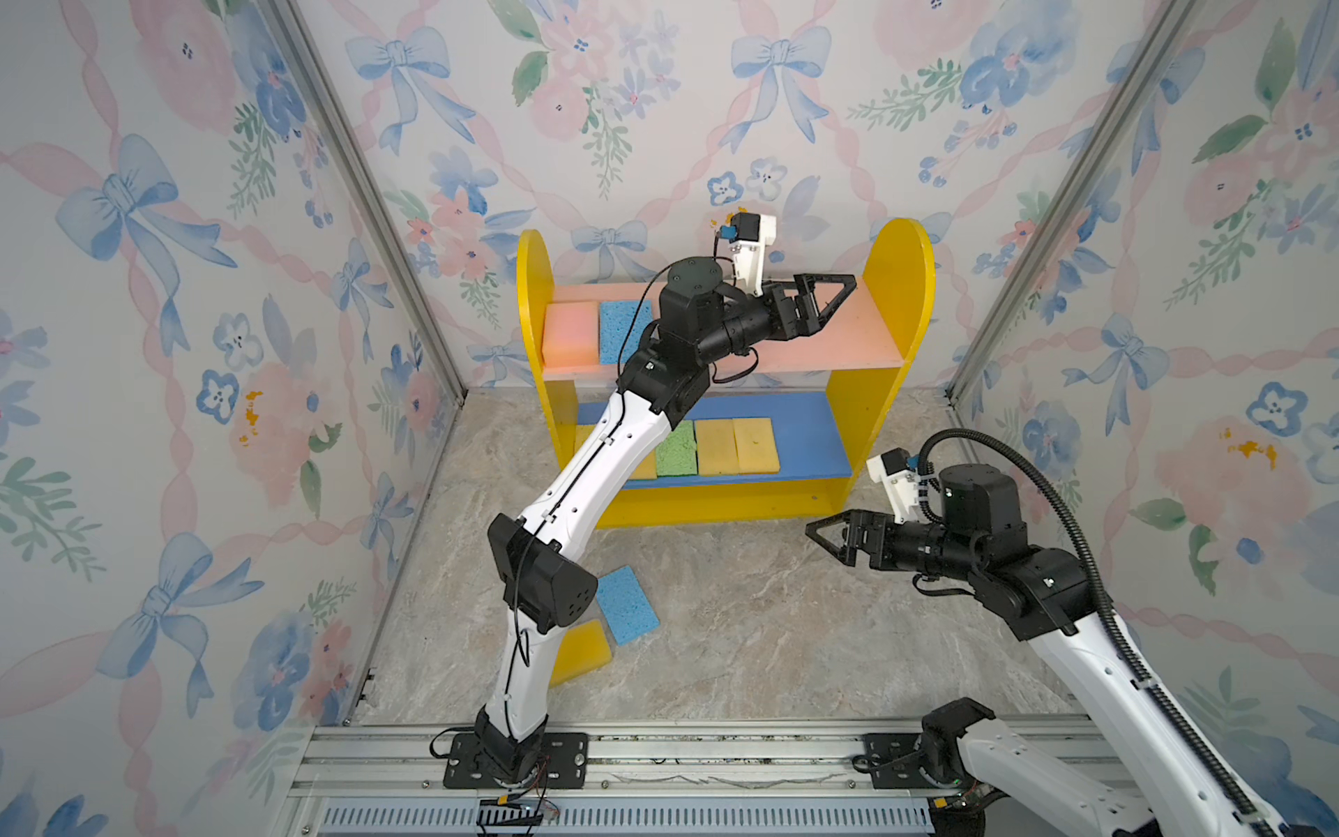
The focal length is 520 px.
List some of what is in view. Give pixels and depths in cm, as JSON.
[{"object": "small yellow sponge", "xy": [756, 448], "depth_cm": 92.2}, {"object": "pale yellow sponge underneath", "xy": [717, 451], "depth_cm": 91.7}, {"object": "pink orange sponge", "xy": [573, 328], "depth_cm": 70.5}, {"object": "aluminium mounting rail frame", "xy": [647, 775], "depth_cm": 74.6}]
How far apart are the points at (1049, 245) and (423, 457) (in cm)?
130.1
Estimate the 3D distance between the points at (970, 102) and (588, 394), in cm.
88.6
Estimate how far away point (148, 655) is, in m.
0.529
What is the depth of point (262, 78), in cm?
68.4
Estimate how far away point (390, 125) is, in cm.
82.3
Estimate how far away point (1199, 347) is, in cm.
68.1
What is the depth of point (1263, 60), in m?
0.617
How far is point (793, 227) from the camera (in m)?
0.961
